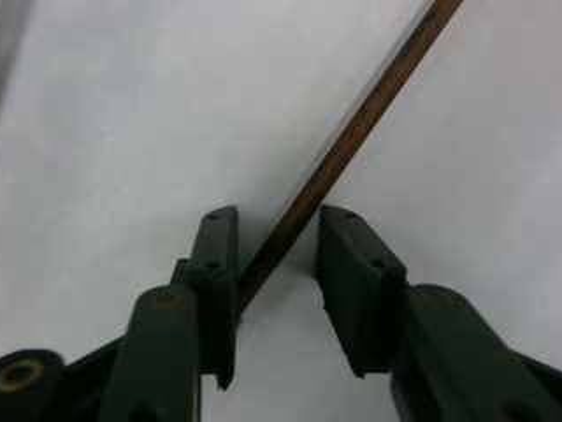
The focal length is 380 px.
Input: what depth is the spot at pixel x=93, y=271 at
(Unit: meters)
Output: 0.106 m
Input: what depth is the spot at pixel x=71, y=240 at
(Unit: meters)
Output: 0.103 m
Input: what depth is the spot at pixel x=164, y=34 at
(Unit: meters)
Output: 0.094 m
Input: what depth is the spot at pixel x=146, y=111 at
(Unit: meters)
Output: 0.098 m
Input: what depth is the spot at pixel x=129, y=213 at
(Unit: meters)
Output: 0.103 m
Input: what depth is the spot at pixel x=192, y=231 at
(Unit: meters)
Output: 0.106 m
